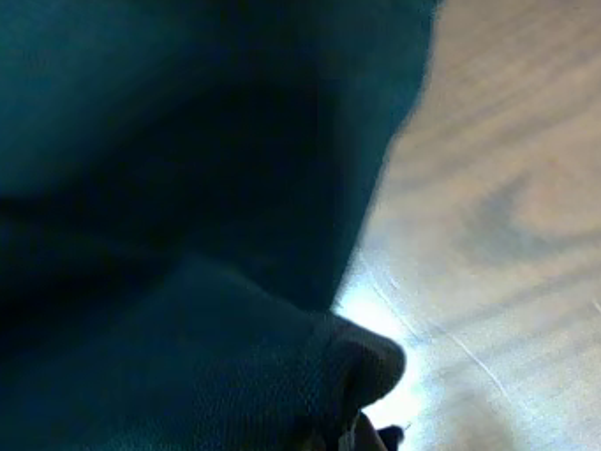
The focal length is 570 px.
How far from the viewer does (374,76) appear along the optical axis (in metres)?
0.23

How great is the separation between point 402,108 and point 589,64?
0.275ft

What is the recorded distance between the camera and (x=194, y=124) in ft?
0.78

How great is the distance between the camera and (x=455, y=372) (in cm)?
26.7

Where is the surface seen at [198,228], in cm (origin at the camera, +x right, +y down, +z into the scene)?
(-4.3, 0.1, 24.4)

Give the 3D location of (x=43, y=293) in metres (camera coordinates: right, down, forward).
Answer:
(-0.104, 0.028, 0.235)

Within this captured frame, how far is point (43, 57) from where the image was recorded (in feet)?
0.73

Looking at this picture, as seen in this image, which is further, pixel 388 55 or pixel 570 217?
pixel 570 217

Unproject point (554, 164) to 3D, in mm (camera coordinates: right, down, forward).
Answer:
(113, -27, 250)

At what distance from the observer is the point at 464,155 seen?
0.25 meters

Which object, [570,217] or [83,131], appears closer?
[83,131]

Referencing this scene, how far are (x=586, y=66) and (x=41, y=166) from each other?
0.23m

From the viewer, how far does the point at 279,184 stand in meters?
0.24

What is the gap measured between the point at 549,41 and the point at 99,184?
197 millimetres

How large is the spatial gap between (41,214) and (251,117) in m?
0.09

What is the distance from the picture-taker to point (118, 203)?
0.793ft

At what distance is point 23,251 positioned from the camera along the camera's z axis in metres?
0.24

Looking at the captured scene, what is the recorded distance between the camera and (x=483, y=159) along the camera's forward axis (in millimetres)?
248

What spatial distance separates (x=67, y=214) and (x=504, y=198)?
0.614 feet

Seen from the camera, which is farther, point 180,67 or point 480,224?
point 480,224

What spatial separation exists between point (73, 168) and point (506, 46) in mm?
186
